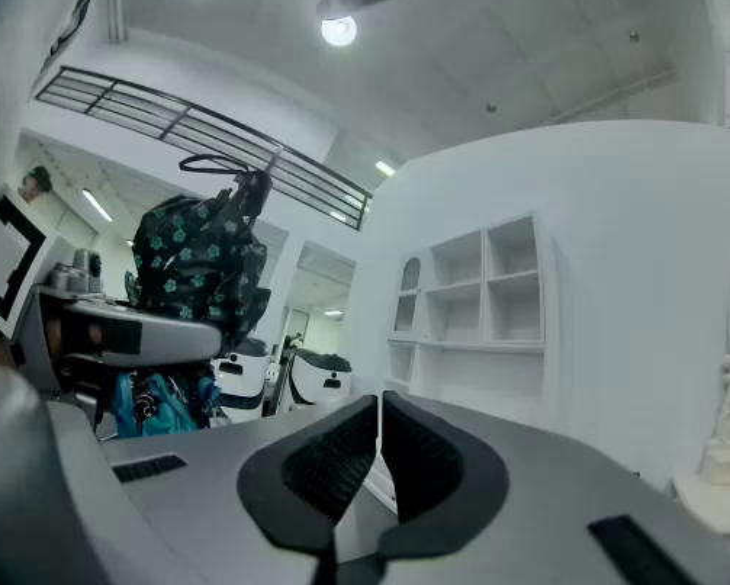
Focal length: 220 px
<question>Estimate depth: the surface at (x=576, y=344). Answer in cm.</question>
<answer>It's 76.9 cm away.</answer>
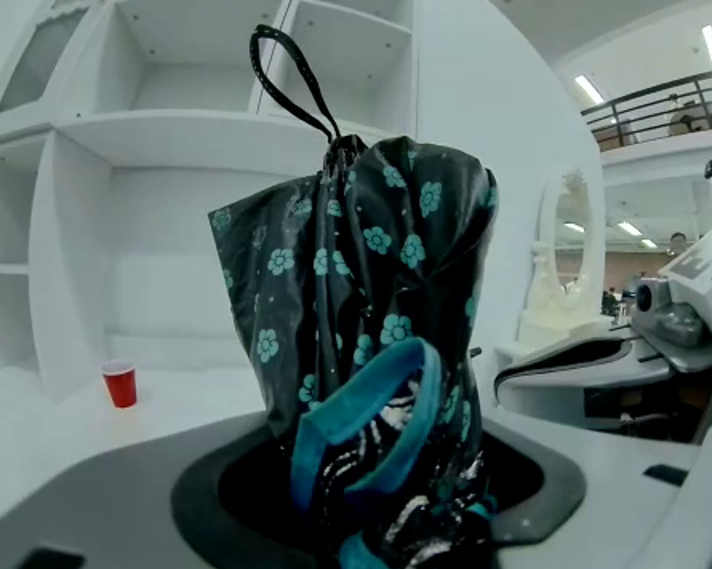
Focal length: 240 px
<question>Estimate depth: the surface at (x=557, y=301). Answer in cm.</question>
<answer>It's 95.3 cm away.</answer>
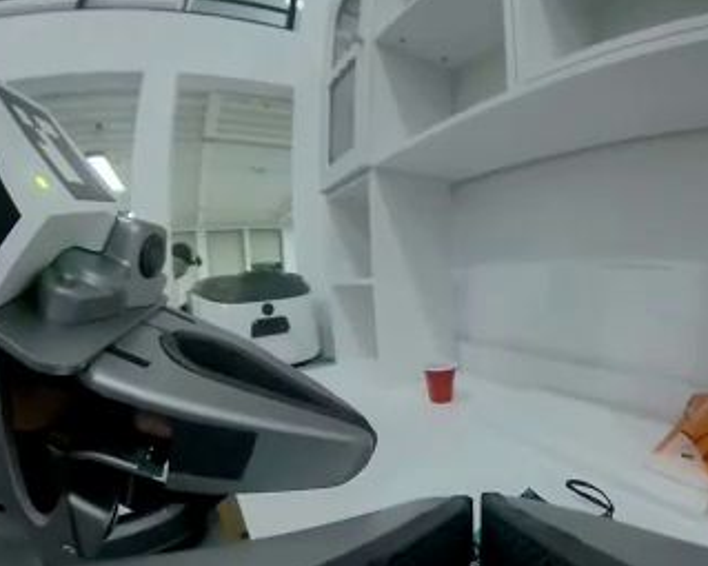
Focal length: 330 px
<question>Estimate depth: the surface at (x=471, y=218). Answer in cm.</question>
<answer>It's 83.4 cm away.</answer>
